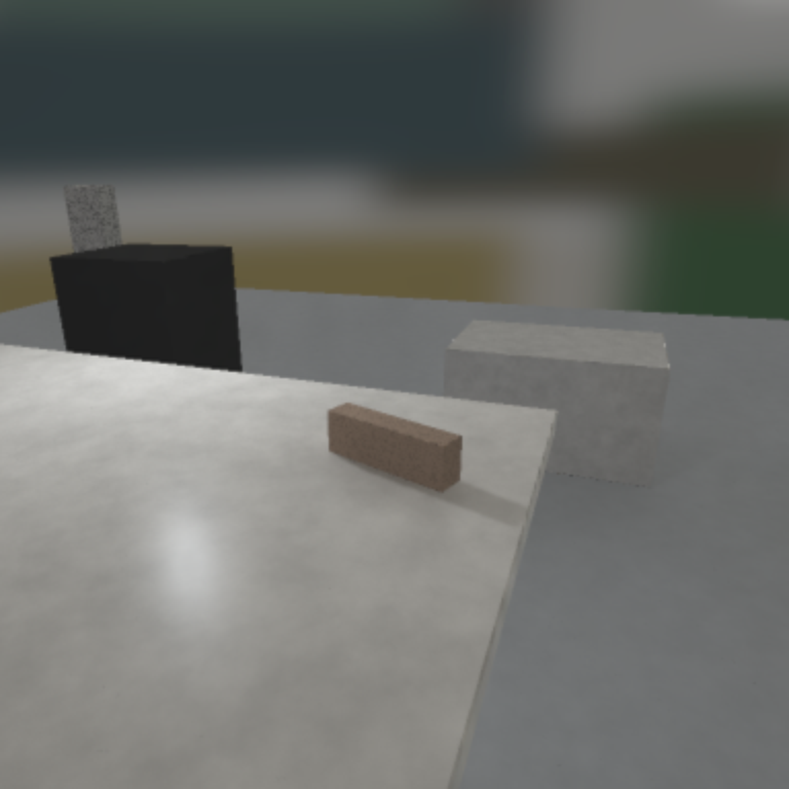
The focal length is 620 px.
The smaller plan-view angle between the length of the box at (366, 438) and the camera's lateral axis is 37°.
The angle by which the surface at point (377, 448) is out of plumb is 0°.
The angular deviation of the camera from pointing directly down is 70°.
